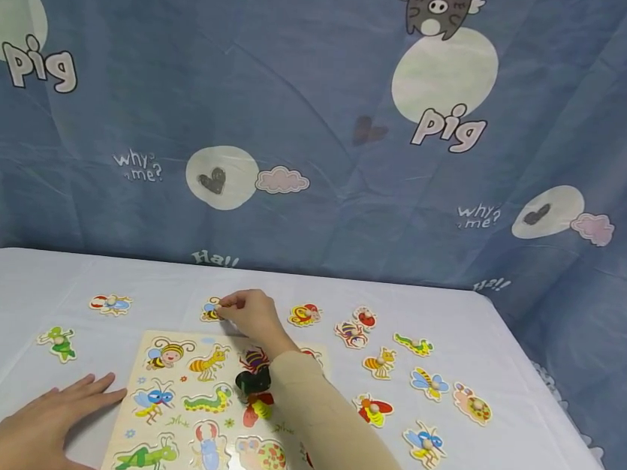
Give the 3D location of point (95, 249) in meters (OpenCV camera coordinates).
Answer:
(-0.444, 0.033, 0.685)

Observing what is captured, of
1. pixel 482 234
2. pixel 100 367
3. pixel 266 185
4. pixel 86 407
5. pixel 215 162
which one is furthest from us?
pixel 482 234

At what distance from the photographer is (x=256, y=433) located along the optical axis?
468mm

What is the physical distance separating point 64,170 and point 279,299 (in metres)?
0.460

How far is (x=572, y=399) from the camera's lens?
0.700 metres

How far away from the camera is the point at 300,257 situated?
2.474 feet

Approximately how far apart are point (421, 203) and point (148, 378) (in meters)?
0.553

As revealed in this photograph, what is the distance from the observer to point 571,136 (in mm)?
647

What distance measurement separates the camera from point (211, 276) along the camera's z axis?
686 mm

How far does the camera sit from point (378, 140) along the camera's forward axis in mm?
608

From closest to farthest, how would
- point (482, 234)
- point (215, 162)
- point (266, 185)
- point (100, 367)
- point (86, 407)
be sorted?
point (86, 407) < point (100, 367) < point (215, 162) < point (266, 185) < point (482, 234)

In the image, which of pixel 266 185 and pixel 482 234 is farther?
pixel 482 234

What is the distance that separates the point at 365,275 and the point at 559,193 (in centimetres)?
37.7

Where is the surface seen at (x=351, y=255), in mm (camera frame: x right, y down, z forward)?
(75, 48, 761)

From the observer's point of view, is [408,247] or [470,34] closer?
[470,34]

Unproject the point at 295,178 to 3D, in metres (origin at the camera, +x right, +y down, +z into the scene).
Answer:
(-0.033, -0.108, 0.635)

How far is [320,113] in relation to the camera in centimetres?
56.3

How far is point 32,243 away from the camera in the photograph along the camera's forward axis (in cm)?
65.0

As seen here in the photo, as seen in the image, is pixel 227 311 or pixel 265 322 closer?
pixel 265 322

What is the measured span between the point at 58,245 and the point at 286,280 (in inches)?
18.43

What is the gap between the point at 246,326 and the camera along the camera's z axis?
52.1 centimetres

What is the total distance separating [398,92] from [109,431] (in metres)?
0.647

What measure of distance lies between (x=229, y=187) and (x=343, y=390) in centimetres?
40.2
